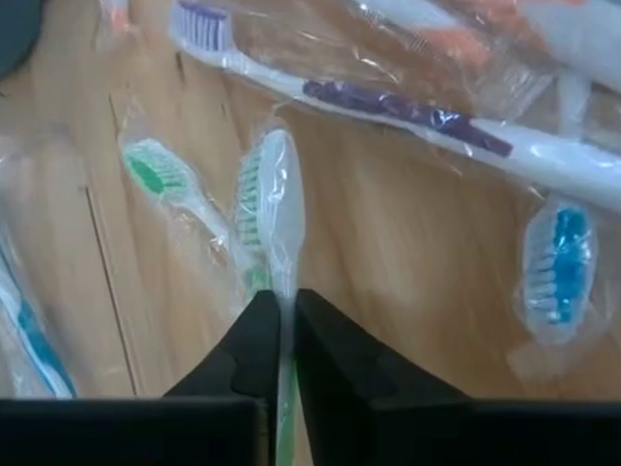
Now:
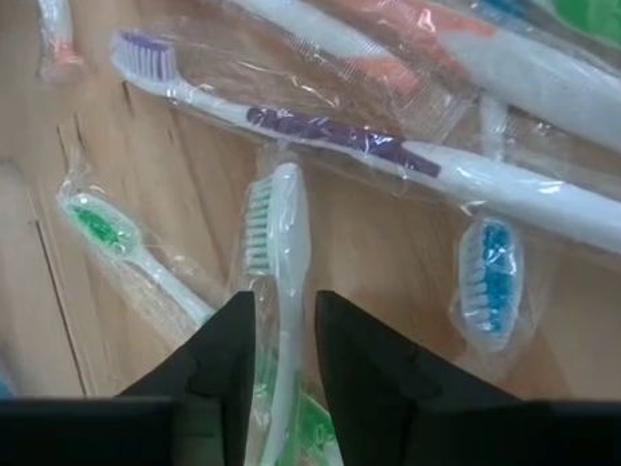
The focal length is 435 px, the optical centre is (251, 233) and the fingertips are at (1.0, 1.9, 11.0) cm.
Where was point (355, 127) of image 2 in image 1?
[419, 103]
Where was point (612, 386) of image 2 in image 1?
out of view
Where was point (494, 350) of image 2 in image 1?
[559, 341]
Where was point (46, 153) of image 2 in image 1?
[97, 121]
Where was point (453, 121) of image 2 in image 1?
[528, 98]
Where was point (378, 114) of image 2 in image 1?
[445, 89]
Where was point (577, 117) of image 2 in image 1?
out of view
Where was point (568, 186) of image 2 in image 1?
out of view
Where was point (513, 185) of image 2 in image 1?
[592, 168]
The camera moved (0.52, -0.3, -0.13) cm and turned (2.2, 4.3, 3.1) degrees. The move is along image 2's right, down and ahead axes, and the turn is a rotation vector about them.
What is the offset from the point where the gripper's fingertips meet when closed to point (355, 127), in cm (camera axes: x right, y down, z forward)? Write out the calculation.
Match in image 1: (419, 103)
Lens distortion: small
With the camera's turn undone = (419, 103) rotated by (-2.2, -4.3, -3.1) degrees = (374, 116)
Disparity in x = 374 − 355 = 19 px
Pixels from centre = 374 − 251 = 123 px
Depth = (focal length × move right − pixels from centre × move ahead) / disparity = (435 × 0.52 − 123 × (-0.13)) / 19 = (226.2 − (-15.99)) / 19 = 242.19 / 19 = 12.7 cm
Right of the camera = (x − centre x) × depth / focal length = (355 − 251) × 12.7 / 435 = 3.0 cm
Down from the camera = (y − centre y) × depth / focal length = (127 − 233) × 12.7 / 435 = -3.1 cm
From the fingertips = (right, down, depth) − fingertips = (3.0, -3.1, 12.7) − (1.0, 1.9, 11.0) = (2.0, -5.0, 1.7) cm
Between the fingers? no
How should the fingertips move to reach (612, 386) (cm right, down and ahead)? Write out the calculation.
Match in image 1: out of view, so can't triangulate
Depth ≈ 9.6 cm
Right of the camera ≈ 8.1 cm
Down from the camera ≈ 3.4 cm
From the fingertips = (right, down, depth) − fingertips = (8.1, 3.4, 9.6) − (1.0, 1.9, 11.0) = (7.1, 1.5, -1.4) cm
Between the fingers? no
